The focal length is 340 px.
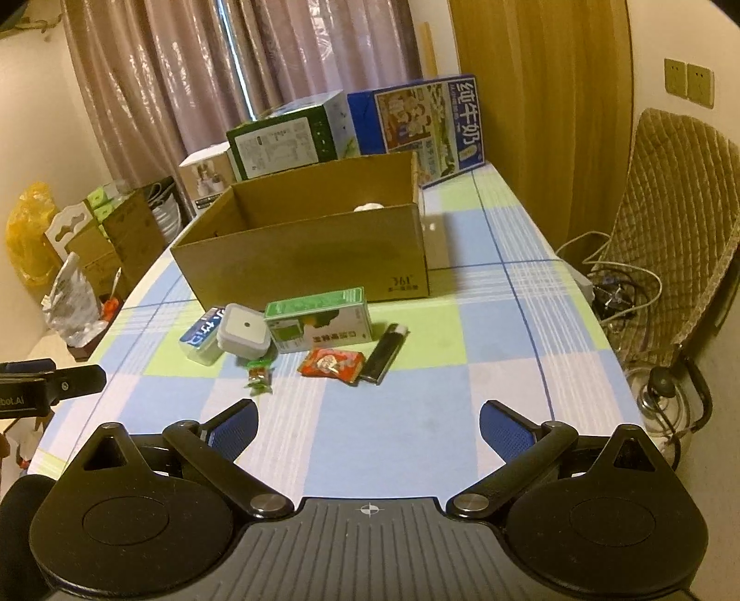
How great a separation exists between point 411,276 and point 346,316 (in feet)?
0.32

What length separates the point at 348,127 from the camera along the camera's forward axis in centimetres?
67.6

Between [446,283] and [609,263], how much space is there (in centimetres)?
67.2

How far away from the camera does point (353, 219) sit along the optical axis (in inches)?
14.39

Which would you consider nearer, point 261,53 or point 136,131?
point 261,53

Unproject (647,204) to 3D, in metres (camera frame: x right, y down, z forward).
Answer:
(0.682, -0.281, 0.609)

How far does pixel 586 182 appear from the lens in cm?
78.9

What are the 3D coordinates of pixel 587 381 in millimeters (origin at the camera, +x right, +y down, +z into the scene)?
(217, 62, 292)

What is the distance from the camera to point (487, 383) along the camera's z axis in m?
0.32

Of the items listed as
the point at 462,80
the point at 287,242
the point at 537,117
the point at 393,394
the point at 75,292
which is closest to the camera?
the point at 393,394

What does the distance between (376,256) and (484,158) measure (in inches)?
20.82

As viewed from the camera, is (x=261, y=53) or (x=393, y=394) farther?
(x=261, y=53)

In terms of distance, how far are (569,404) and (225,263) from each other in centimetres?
43.0

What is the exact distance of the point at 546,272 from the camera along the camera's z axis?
1.405ft

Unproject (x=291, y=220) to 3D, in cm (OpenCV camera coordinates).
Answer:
(-14.2, -18.1, 60.5)

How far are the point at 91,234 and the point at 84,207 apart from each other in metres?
0.43

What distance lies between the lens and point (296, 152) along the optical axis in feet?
1.92

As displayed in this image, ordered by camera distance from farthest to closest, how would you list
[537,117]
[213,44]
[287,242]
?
[213,44] > [537,117] > [287,242]

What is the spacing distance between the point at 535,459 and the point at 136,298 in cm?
75.5

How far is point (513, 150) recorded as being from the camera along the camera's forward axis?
2.473ft

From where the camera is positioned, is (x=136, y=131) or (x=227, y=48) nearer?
(x=227, y=48)

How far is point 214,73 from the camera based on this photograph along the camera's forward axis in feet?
4.01

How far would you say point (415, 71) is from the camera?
1265 millimetres
